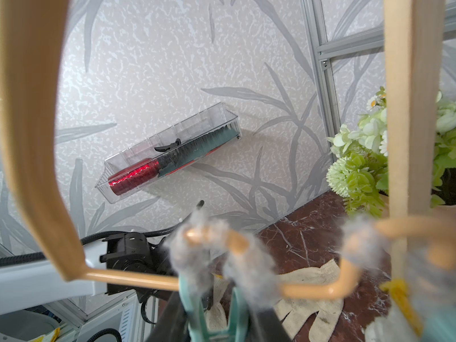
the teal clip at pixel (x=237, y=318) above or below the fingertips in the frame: below
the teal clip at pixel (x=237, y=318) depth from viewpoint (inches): 2.9
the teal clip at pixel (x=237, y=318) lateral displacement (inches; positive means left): -0.3
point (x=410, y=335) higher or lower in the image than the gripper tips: lower
